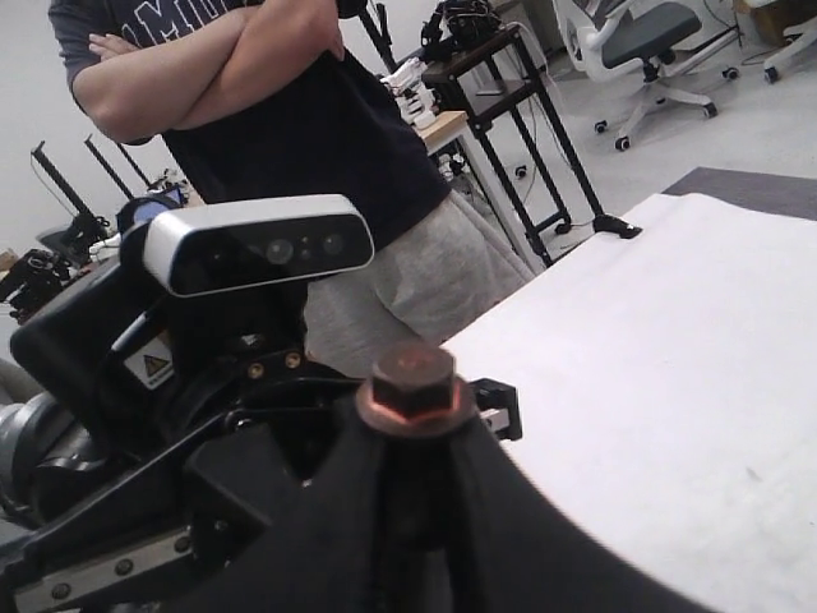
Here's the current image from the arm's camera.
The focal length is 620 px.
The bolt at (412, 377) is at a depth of 0.10 m.
